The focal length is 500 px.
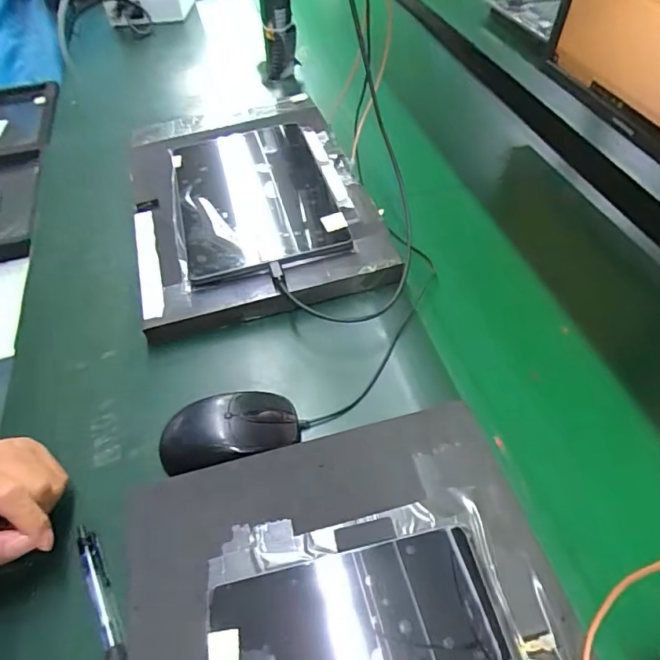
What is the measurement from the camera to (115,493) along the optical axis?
380 mm

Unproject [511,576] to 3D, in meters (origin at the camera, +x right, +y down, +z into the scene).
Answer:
(0.113, 0.154, 0.312)

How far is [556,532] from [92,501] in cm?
34.6

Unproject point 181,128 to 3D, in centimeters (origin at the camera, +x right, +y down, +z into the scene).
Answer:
(-19.9, -27.1, 67.0)

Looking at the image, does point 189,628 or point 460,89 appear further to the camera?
point 460,89

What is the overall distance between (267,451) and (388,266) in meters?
0.22

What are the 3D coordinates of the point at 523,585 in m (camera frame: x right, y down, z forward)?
(0.119, 0.158, 0.308)

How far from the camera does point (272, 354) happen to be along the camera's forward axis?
1.542ft

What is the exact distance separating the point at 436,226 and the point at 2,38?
113.0 centimetres

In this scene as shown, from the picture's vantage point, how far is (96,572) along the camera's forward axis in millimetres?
345

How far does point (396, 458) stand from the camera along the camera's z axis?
1.186ft

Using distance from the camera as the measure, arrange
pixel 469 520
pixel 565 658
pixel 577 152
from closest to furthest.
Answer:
pixel 565 658
pixel 469 520
pixel 577 152

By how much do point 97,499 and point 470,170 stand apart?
1.965 ft

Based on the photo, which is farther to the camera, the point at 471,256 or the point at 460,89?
the point at 460,89

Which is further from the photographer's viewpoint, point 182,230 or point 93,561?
point 182,230

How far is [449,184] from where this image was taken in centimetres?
59.9

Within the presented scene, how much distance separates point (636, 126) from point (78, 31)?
96.8 centimetres

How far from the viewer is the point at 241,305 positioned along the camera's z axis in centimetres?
47.5

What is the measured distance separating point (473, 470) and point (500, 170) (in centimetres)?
46.6

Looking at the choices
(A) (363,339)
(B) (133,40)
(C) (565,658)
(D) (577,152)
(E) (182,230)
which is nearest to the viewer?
(C) (565,658)

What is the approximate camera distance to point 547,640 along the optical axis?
289 millimetres

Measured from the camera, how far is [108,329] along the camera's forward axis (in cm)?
49.5

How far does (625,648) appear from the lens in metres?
0.31
